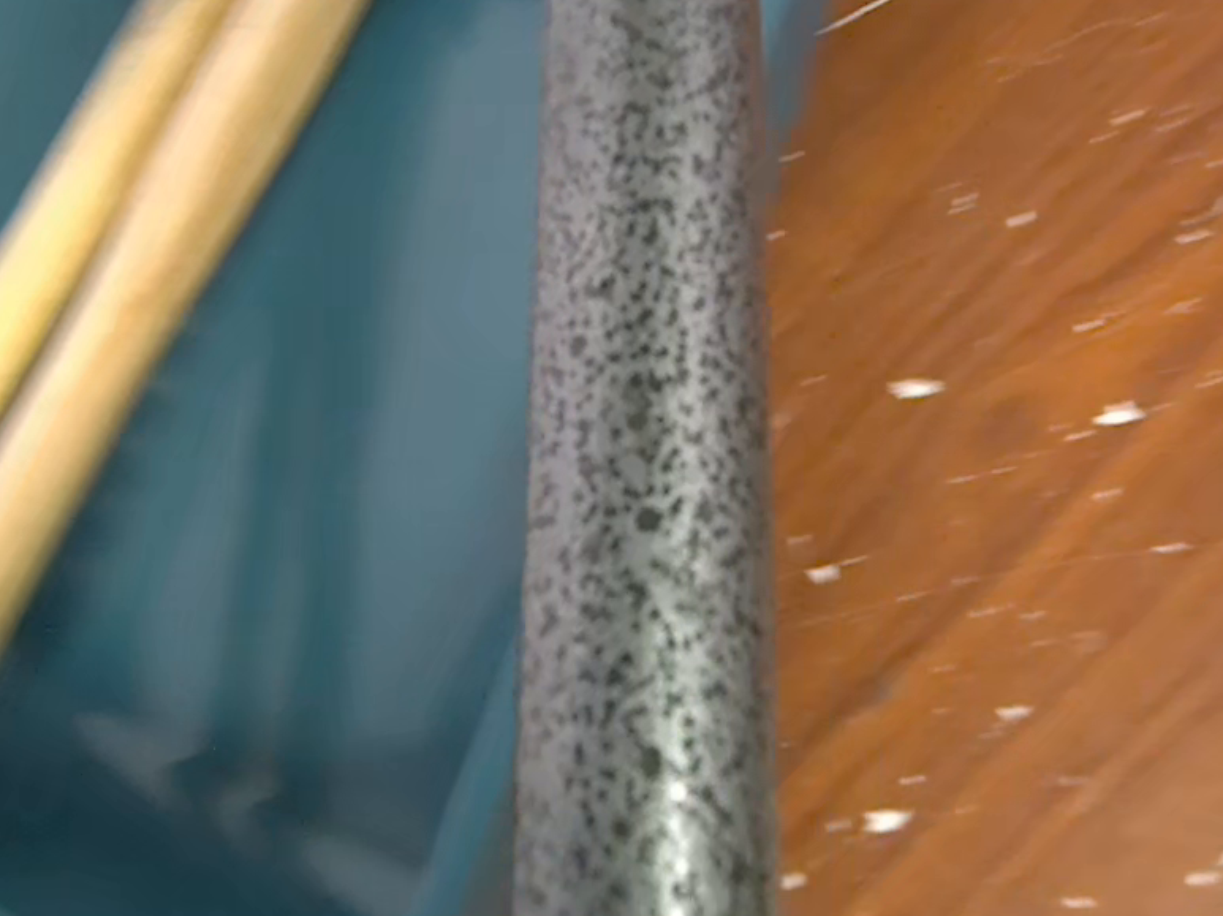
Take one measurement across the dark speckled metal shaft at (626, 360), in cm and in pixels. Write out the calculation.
Real span ≈ 2.1 cm
Edges: (534, 360), (763, 361)
Apparent span = √((763 − 534)² + (361 − 360)²) = 229 px
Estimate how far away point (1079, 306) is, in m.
0.244
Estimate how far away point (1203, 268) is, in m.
0.238
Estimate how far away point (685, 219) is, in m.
0.097
